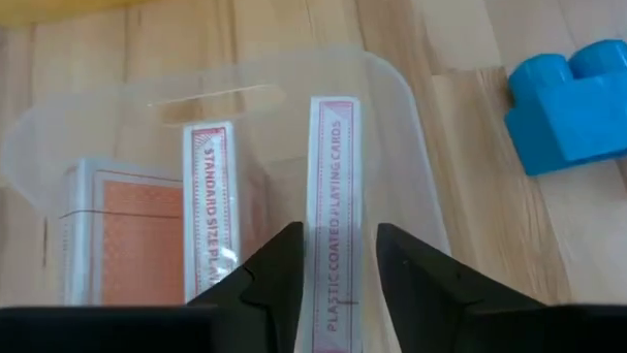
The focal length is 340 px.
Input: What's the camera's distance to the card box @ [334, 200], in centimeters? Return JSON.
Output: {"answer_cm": 11.0}
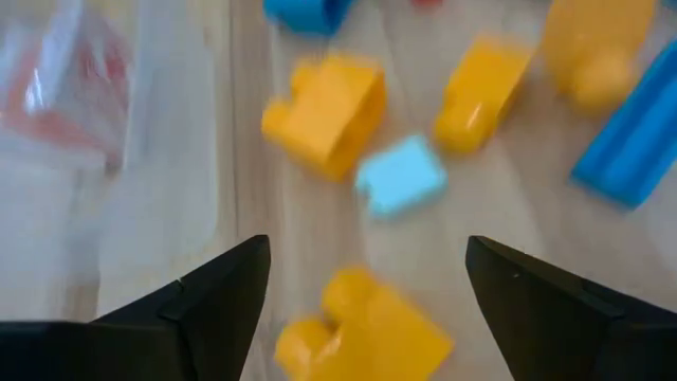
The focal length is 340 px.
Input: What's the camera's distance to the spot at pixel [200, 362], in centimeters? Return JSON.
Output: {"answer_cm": 6.4}
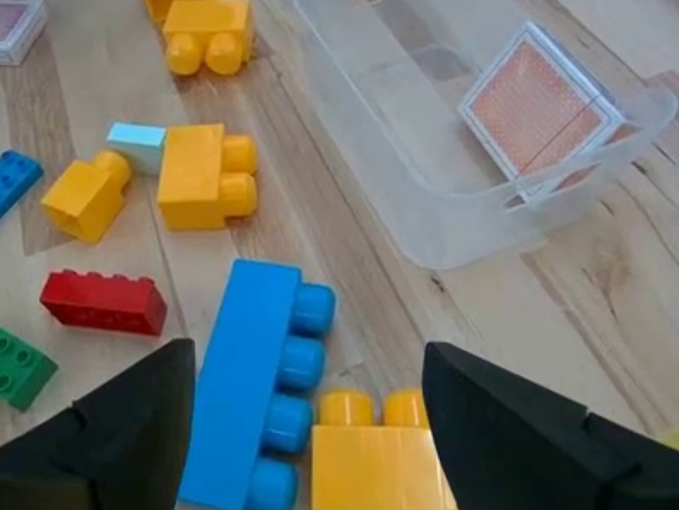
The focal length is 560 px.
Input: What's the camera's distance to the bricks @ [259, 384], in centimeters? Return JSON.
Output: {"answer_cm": 27.1}
